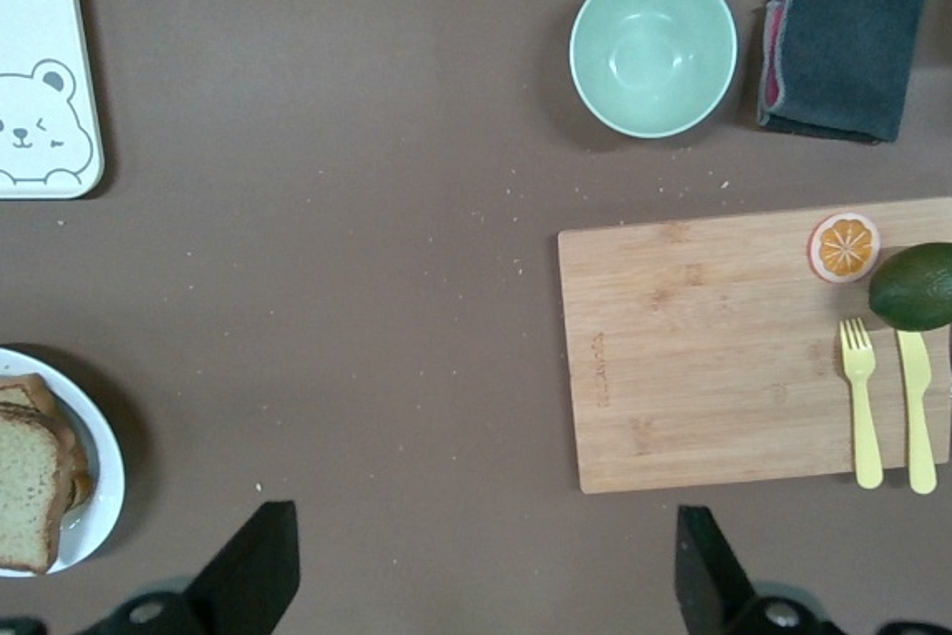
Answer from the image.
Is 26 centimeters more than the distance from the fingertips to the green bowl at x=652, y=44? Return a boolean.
false
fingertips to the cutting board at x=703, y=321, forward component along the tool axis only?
It's 376 millimeters.
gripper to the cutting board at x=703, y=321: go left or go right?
Right, I think.
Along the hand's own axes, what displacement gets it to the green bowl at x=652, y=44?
Move the gripper 104 millimeters to the right, 207 millimeters up and 355 millimeters forward.
